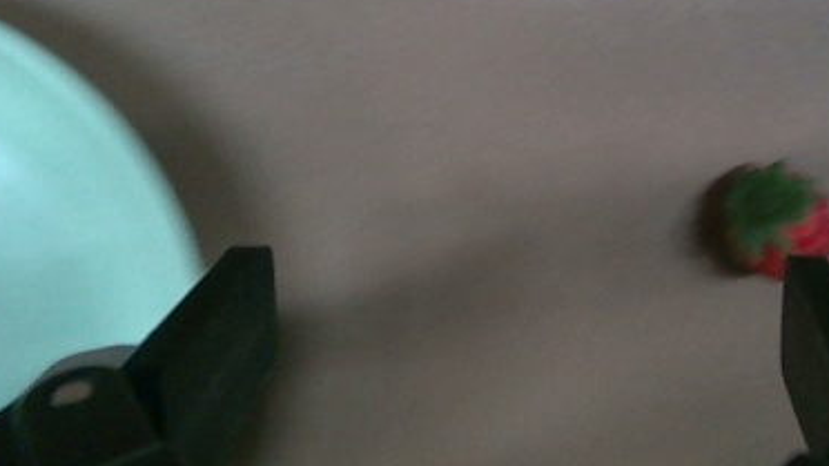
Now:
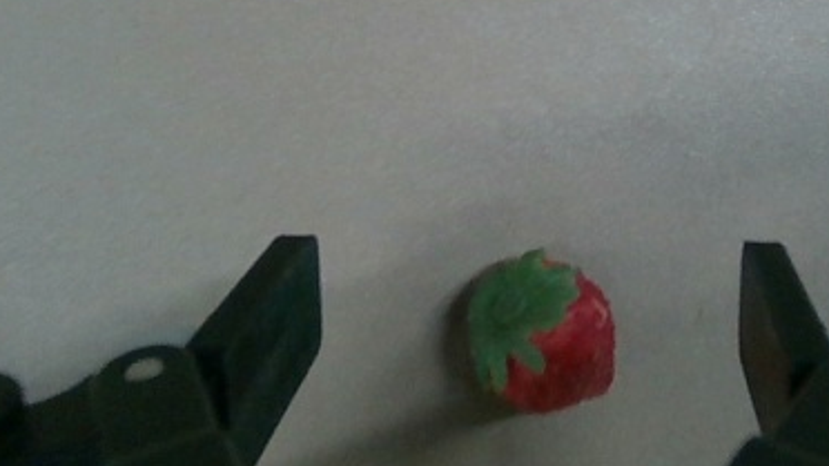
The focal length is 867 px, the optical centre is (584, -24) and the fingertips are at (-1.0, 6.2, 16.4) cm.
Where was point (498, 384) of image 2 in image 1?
[754, 258]
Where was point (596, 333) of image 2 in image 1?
out of view
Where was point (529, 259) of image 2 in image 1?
[776, 168]
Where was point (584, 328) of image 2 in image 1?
[821, 227]
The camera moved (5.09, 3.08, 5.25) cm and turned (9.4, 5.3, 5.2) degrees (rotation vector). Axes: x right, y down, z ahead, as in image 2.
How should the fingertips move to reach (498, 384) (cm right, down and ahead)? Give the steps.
Same point in image 1: (754, 258)
Lens distortion: small
Corrected for the turn = (754, 258) rotated by (-9.4, -5.3, -5.2) degrees = (713, 405)
Shift in x = 713 - 498 = 215 px
Pixels from centre = 713 - 584 = 129 px
Depth = (focal length × move right - pixels from centre × move ahead) / shift = (867 × 5.09 - 129 × 5.25) / 215 = (4413.03 - 677.25) / 215 = 3735.78 / 215 = 17.4 cm
Right of the camera = (x - centre x) × depth / focal length = (498 - 584) × 17.4 / 867 = -1.7 cm
Down from the camera = (y - centre y) × depth / focal length = (384 - (-24)) × 17.4 / 867 = 8.2 cm
From the fingertips = (right, down, depth) - fingertips = (-1.7, 8.2, 17.4) - (-1.0, 6.2, 16.4) = (-0.7, 2.0, 1.0) cm
Between the fingers? no
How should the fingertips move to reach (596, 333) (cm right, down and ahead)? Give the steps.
Same point in image 1: out of view, so can't triangulate
Depth ≈ 17.7 cm
Right of the camera = (x - centre x) × depth / focal length = (596 - 584) × 17.7 / 867 = 0.2 cm
Down from the camera = (y - centre y) × depth / focal length = (333 - (-24)) × 17.7 / 867 = 7.3 cm
From the fingertips = (right, down, depth) - fingertips = (0.2, 7.3, 17.7) - (-1.0, 6.2, 16.4) = (1.2, 1.1, 1.3) cm
Between the fingers? maybe
